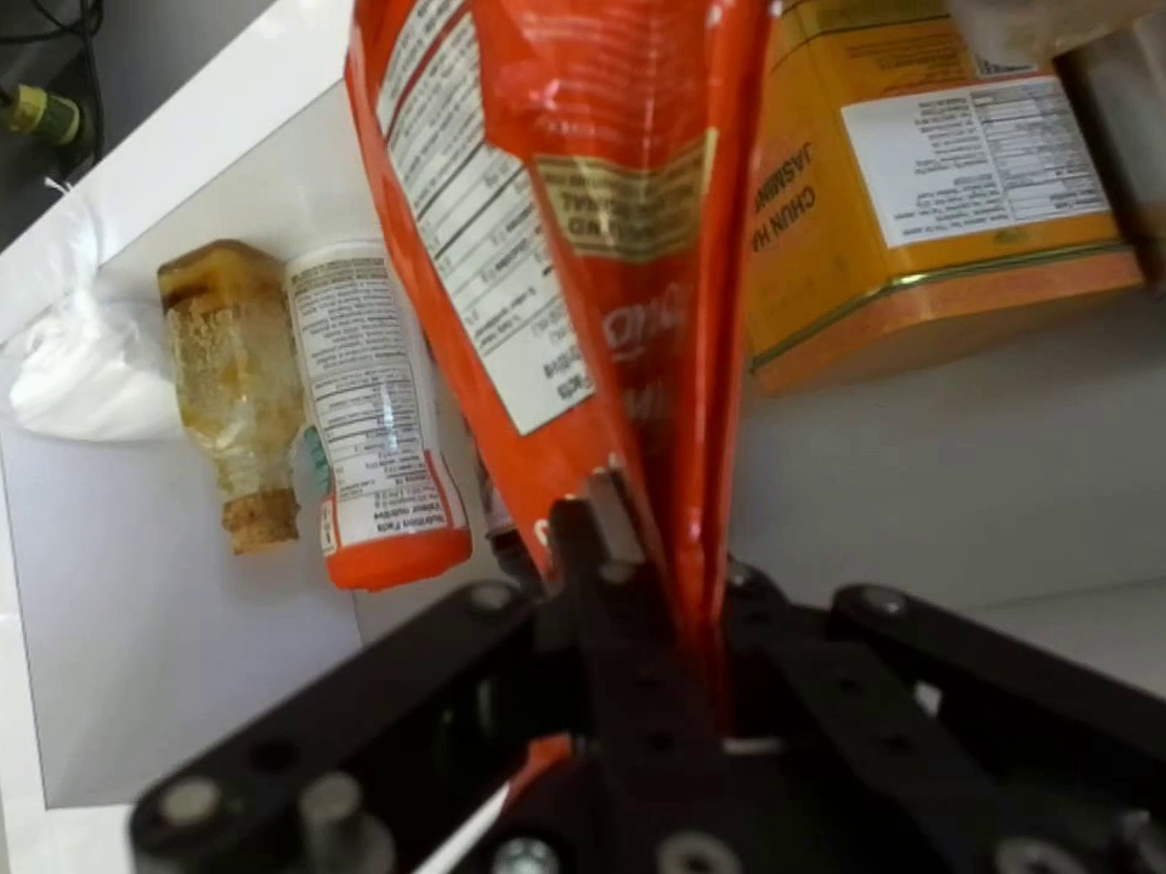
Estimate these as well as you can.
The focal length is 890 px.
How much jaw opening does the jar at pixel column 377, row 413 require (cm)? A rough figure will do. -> 5 cm
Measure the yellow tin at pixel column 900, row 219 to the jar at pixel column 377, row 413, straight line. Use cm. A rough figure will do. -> 20 cm
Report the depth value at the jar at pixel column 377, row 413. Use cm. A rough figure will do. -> 36 cm
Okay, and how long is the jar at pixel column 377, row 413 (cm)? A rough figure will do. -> 14 cm
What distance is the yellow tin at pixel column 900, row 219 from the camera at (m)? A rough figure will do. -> 0.25 m
